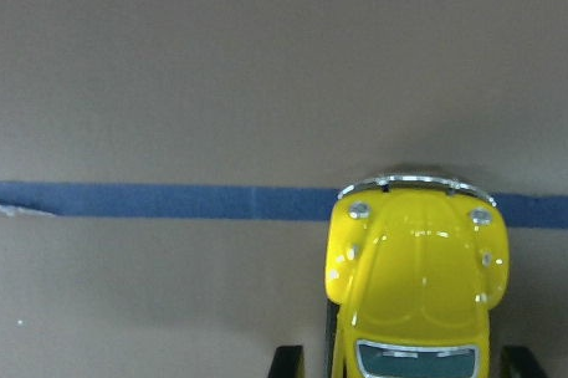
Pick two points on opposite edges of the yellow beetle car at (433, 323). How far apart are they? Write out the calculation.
Actual size: about 3.8 cm
Endpoints: (334, 320), (490, 325)
Size in pixels = sqrt((490 - 334)^2 + (325 - 320)^2) = 156 px
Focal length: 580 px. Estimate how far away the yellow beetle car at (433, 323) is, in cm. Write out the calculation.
Depth = focal length * actual size / size in pixels = 580 * 3.8 / 156 = 14.1 cm
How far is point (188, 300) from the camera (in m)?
0.172
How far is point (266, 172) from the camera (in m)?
0.167
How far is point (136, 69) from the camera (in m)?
0.162
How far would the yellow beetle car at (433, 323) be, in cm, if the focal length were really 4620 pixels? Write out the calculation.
Depth = focal length * actual size / size in pixels = 4620 * 3.8 / 156 = 112.5 cm
